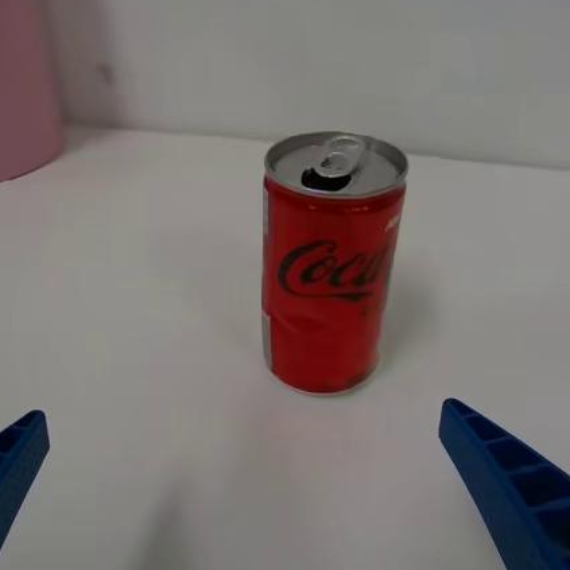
<question>Does the aluminum can @ x=330, y=229 surpass 5 in in width?
A. No
B. Yes</question>
<answer>A</answer>
<question>Measure longest side of the aluminum can @ x=330, y=229.
A. 4 in
B. 3 in</question>
<answer>A</answer>
<question>Tell me the distance from the viewpoint to the aluminum can @ x=330, y=229.
A. 11 in
B. 7 in</question>
<answer>B</answer>
